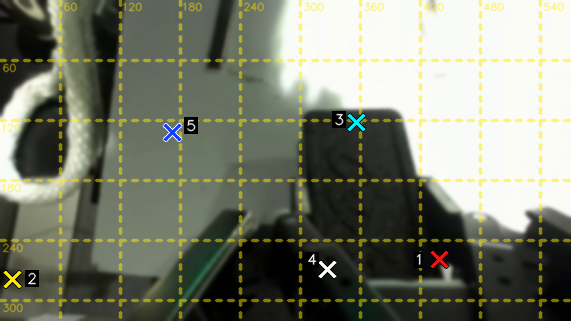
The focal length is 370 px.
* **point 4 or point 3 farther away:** point 3
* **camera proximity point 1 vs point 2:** point 1
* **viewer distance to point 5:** 9.8 in
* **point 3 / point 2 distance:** 61.0 in
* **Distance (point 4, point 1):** 2.7 in
